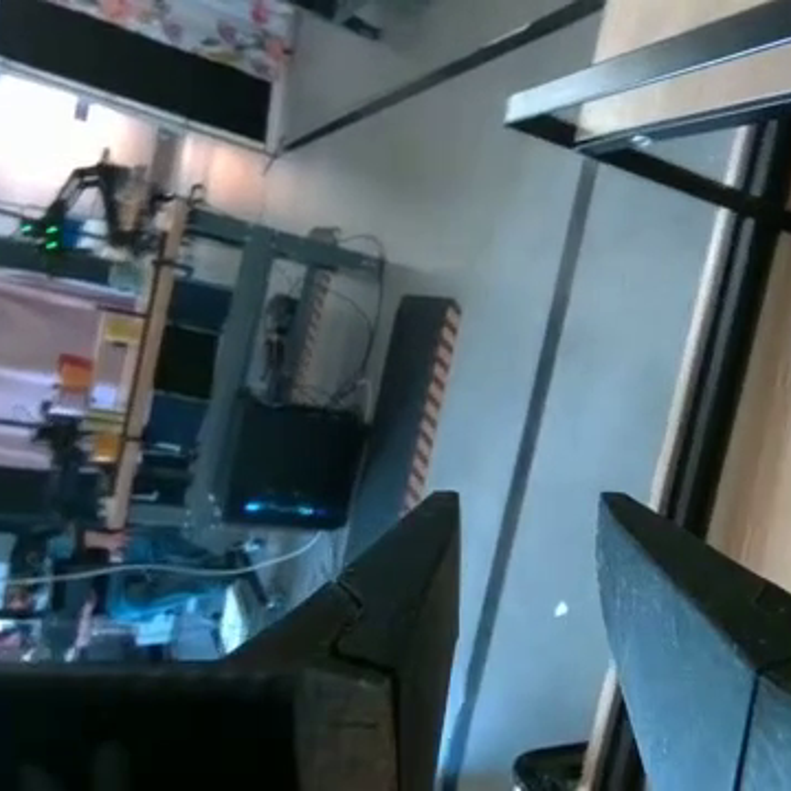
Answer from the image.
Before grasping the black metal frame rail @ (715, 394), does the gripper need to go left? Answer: no
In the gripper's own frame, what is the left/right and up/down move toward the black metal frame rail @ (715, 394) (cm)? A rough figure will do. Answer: 11 centimeters right, then 7 centimeters down.
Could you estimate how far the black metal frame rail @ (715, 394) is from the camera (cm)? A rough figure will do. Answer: About 37 centimeters.
